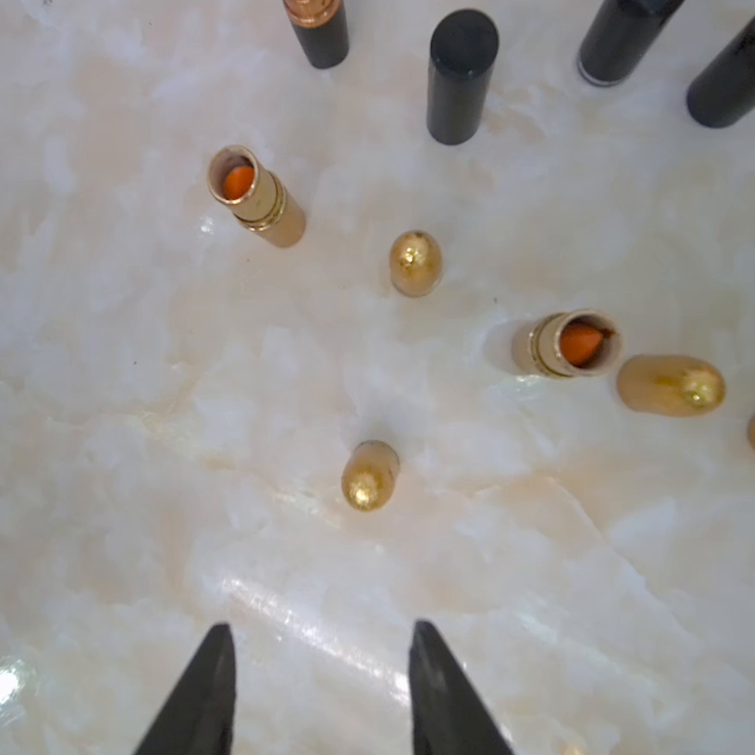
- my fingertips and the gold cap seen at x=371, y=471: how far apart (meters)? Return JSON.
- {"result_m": 0.076}
